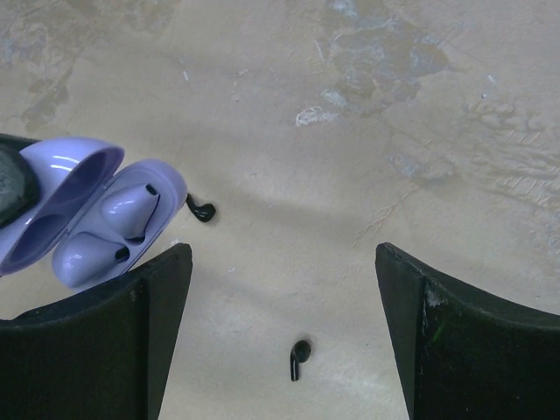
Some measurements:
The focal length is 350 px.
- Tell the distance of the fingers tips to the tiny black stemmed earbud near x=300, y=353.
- 13.2 cm
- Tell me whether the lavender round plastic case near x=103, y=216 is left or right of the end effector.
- Left
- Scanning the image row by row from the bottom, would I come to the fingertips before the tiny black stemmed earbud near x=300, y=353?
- No
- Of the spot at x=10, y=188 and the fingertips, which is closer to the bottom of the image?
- The fingertips
